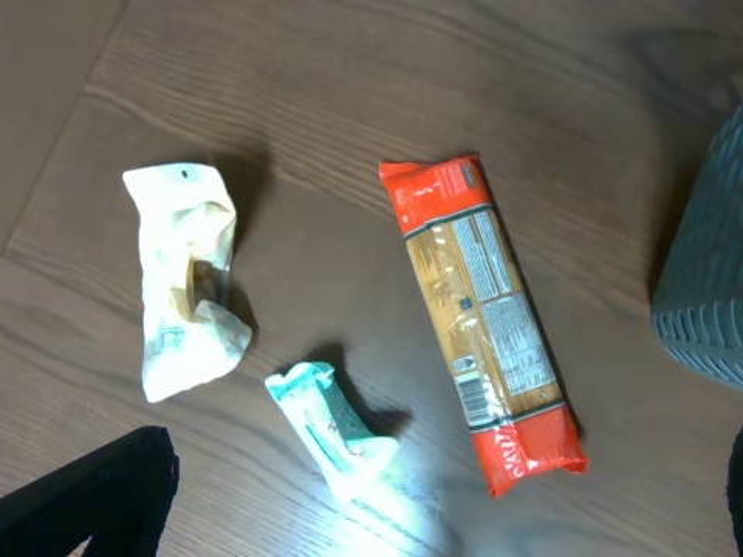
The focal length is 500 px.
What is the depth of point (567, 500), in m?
0.44
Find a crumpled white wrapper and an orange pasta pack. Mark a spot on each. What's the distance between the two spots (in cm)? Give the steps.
Crumpled white wrapper: pixel (186, 279), depth ≈ 45.0 cm
Orange pasta pack: pixel (485, 316), depth ≈ 43.4 cm
Difference across the image ≈ 26.8 cm
Depth difference = 45.0 − 43.4 = 1.6 cm
Distance = √(difference across the image² + depth difference²) = √(26.8² + 1.6²) = 26.8 cm
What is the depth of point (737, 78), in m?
0.47
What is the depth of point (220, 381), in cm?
48.7
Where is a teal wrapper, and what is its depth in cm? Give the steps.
Position in the image: (327, 426)
Edges: (284, 373), (373, 475)
Size in pixels = √((373 − 284)² + (475 − 373)²) = 135 px
True size ≈ 11.8 cm
Distance = focal length × true size ÷ size in pixels = 500 × 11.8 ÷ 135 = 43.7 cm
